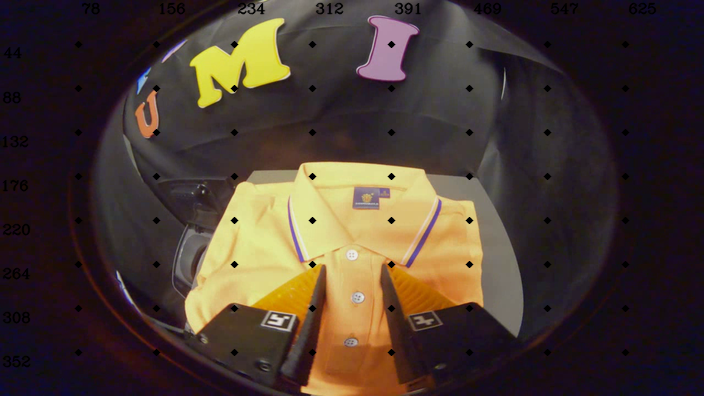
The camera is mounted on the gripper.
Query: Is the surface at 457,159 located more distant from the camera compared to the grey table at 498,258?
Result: Yes
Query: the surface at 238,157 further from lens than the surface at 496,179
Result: Yes
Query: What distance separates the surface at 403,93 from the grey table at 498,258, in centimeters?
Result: Approx. 51.5 centimeters
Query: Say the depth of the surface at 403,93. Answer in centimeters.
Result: Approx. 41.4 centimeters
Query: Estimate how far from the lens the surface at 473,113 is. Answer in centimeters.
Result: Approx. 38.0 centimeters
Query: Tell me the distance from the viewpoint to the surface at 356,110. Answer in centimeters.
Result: Approx. 47.7 centimeters
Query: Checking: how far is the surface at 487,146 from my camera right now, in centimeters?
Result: Approx. 42.6 centimeters
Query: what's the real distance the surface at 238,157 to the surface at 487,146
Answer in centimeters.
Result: Approx. 89.6 centimeters
